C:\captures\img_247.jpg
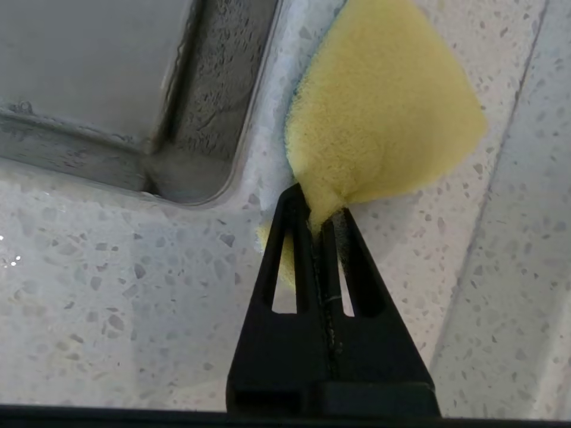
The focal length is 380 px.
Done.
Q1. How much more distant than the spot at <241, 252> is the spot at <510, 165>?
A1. Just about 2.9 centimetres.

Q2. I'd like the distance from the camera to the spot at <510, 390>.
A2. 13.1 centimetres from the camera.

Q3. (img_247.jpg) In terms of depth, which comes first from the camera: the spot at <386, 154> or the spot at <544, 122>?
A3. The closer one is the spot at <386, 154>.

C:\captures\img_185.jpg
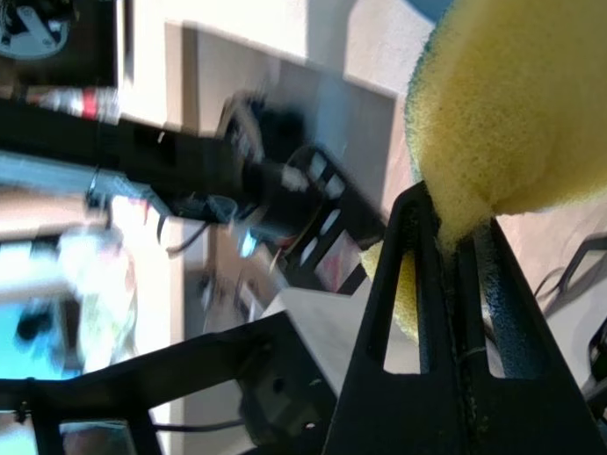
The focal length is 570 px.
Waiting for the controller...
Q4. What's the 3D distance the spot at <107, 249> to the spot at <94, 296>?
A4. About 18.0 centimetres.

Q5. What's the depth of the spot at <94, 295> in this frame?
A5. Approximately 193.5 centimetres.

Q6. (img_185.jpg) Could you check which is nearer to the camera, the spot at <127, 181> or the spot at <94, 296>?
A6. The spot at <127, 181>.

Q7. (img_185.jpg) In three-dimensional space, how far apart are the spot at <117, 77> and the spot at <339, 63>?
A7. The distance is about 108.6 centimetres.

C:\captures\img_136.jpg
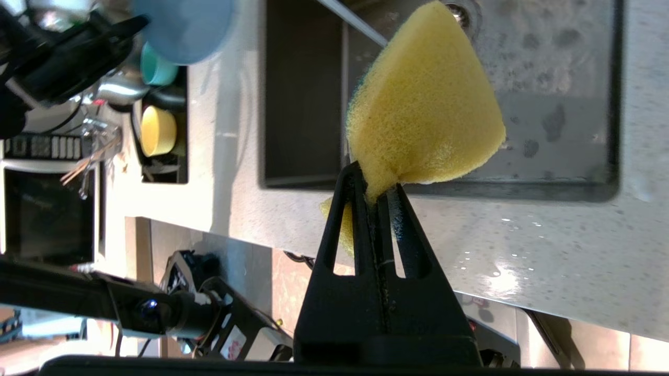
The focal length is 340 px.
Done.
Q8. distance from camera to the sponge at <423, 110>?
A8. It's about 11.1 centimetres away.

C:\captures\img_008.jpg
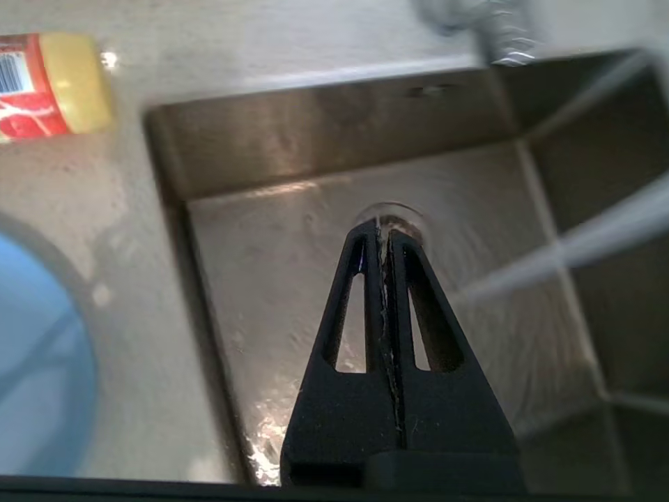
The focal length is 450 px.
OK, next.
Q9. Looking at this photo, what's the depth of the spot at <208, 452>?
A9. It's roughly 27.1 centimetres from the lens.

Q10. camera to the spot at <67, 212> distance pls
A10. It's about 27.5 centimetres away.

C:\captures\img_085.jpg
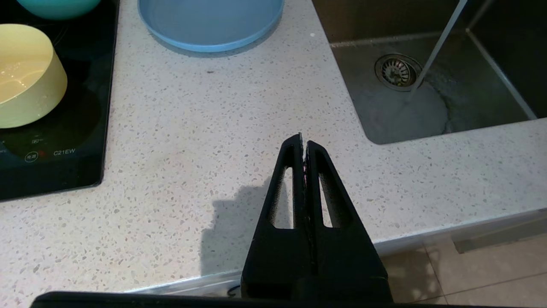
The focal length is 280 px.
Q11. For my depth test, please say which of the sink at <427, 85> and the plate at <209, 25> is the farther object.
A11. The more distant is the sink.

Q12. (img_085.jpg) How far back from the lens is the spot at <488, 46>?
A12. Close to 68.2 centimetres.

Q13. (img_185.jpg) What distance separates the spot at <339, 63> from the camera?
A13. Depth: 64.3 centimetres.

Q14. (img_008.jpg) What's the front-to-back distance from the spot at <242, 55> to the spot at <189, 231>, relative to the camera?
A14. I'd say 18.9 centimetres.

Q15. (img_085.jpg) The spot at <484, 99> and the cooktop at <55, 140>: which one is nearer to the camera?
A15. The cooktop at <55, 140> is the nearer one.

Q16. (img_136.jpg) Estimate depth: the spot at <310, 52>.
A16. Looks like 65.7 centimetres.

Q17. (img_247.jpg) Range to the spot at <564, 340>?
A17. 12.6 centimetres from the camera.

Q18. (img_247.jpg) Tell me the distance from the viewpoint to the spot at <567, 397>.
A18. The camera is 12.2 centimetres from the spot at <567, 397>.

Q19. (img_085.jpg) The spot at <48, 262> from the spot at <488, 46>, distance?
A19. Estimated: 92.3 centimetres.

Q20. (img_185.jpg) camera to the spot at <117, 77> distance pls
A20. I'd say 157.1 centimetres.

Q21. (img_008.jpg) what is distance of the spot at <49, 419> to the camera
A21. About 24.3 centimetres.

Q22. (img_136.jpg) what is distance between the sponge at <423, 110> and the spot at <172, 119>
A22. Just about 87.7 centimetres.

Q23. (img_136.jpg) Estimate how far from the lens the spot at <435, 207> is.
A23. Maybe 37.2 centimetres.

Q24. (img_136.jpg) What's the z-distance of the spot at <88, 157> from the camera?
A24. It's 121.8 centimetres away.

